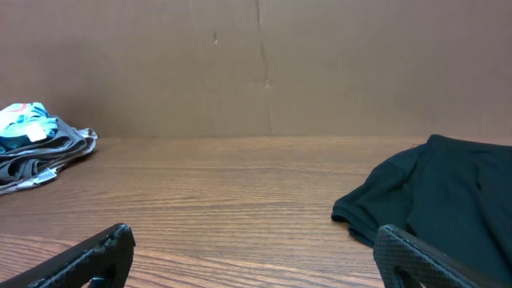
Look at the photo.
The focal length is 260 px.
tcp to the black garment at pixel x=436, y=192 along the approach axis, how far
Approximately 234 millimeters.
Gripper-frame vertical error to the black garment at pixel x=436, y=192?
Down: 145 millimeters.
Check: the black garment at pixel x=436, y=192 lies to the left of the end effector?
No
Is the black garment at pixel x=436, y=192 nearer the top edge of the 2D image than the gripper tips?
Yes.
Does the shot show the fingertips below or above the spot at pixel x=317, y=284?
Above.
